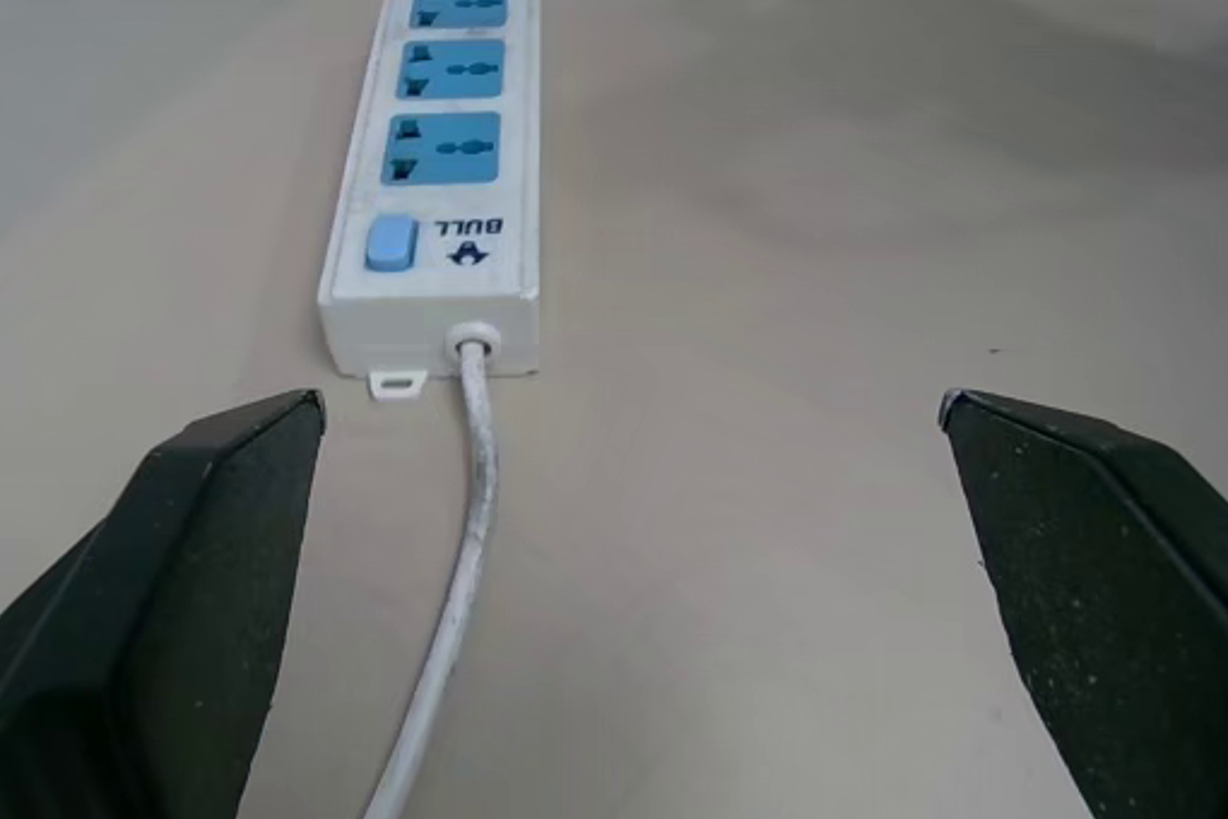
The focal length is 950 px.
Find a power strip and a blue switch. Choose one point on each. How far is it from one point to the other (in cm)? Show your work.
Power strip: pixel (429, 273), depth ≈ 23.6 cm
Blue switch: pixel (391, 237), depth ≈ 24.1 cm
Offset in the image plane ≈ 1.4 cm
Depth offset = 24.1 - 23.6 = 0.5 cm
Total distance = sqrt(offset in the image plane^2 + depth offset^2) = sqrt(1.4^2 + 0.5^2) = 1.5 cm
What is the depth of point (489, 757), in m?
0.193
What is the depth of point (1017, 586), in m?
0.091
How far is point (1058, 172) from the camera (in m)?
0.303
